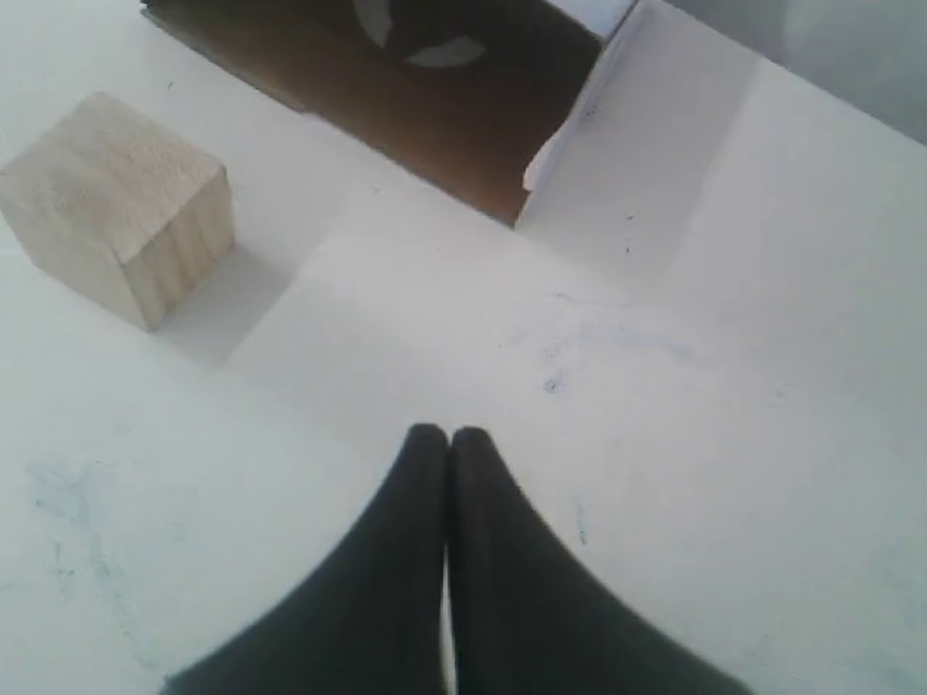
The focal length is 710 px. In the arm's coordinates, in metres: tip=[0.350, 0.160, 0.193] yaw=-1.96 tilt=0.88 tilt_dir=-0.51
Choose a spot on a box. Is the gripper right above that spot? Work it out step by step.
Box: pixel (358, 64)
Going straight down, the gripper lands at: (378, 632)
Offset right in the image: about -0.032 m
Offset up in the image: about 0.307 m
Image right, in the arm's axes = (cos(yaw), sin(yaw)) = (cos(-1.96), sin(-1.96)) = (-0.379, -0.925)
Image up, in the arm's axes = (-sin(yaw), cos(yaw)) = (0.925, -0.379)
Move = offset right * image right + offset up * image up = -0.032 * (-0.379, -0.925) + 0.307 * (0.925, -0.379) = (0.296, -0.087) m
Goal = tip + move = (0.350, 0.160) + (0.296, -0.087) = (0.646, 0.073) m
Length of the move = sqrt(0.296^2 + (-0.087)^2) = 0.309 m
Lined up (within 0.02 m)? 0.309 >= 0.02, so no
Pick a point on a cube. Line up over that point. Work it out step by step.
Cube: pixel (113, 203)
Going straight down, the gripper lands at: (378, 632)
Offset right in the image: about -0.116 m
Offset up in the image: about 0.143 m
Image right, in the arm's axes = (cos(yaw), sin(yaw)) = (cos(-1.96), sin(-1.96)) = (-0.379, -0.925)
Image up, in the arm's axes = (-sin(yaw), cos(yaw)) = (0.925, -0.379)
Move = offset right * image right + offset up * image up = -0.116 * (-0.379, -0.925) + 0.143 * (0.925, -0.379) = (0.176, 0.053) m
Goal = tip + move = (0.350, 0.160) + (0.176, 0.053) = (0.526, 0.213) m
Length of the move = sqrt(0.176^2 + 0.053^2) = 0.184 m
Lined up to begin with (within 0.02 m)? 0.184 >= 0.02, so no
